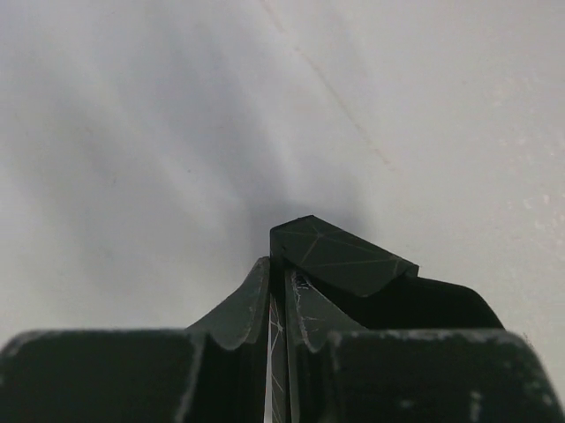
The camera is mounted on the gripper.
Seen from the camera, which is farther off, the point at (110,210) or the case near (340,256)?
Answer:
The point at (110,210)
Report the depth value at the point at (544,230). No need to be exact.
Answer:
6 inches
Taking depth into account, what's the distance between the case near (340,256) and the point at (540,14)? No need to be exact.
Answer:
5 inches
